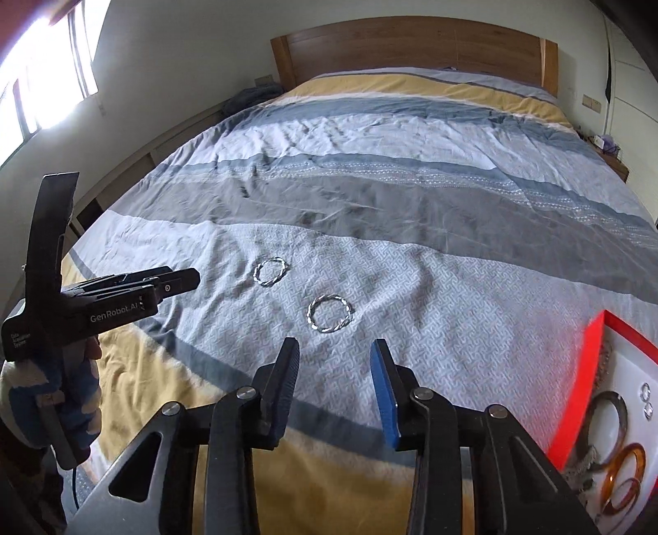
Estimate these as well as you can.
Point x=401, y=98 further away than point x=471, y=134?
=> Yep
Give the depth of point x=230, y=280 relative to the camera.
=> 278mm
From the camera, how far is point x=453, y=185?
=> 341mm
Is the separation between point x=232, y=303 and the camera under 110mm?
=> Nope
